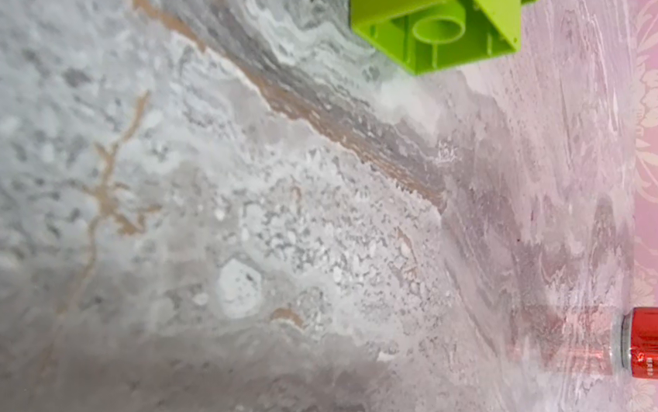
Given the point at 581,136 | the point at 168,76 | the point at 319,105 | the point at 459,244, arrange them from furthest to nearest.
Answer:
the point at 581,136
the point at 459,244
the point at 319,105
the point at 168,76

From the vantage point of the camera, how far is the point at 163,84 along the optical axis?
9.1cm

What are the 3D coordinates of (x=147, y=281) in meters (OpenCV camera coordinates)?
(-0.027, 0.011, 0.084)

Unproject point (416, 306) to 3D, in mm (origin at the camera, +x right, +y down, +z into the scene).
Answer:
(26, 28, 150)

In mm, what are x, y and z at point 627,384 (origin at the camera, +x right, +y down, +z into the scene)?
(311, 172, 489)

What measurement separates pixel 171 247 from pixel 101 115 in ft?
0.066

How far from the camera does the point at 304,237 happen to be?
4.47 inches

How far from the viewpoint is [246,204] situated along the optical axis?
102 millimetres

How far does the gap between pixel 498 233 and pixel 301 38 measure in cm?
12.3

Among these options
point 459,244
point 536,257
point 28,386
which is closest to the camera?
point 28,386

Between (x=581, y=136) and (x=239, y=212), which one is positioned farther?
(x=581, y=136)

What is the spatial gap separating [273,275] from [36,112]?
0.047 meters

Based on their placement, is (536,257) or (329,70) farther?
(536,257)

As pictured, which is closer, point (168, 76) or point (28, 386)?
point (28, 386)

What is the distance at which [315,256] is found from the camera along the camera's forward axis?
0.380 ft

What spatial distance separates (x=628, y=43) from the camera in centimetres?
52.7

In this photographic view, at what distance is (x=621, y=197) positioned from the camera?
468 mm

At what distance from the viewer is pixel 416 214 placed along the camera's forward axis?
0.153 metres

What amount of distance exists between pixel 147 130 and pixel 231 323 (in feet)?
0.108

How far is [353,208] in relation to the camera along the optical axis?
0.129 m

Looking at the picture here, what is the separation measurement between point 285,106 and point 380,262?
4.5 centimetres

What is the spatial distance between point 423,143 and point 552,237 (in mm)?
148

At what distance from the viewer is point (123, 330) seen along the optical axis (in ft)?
0.263
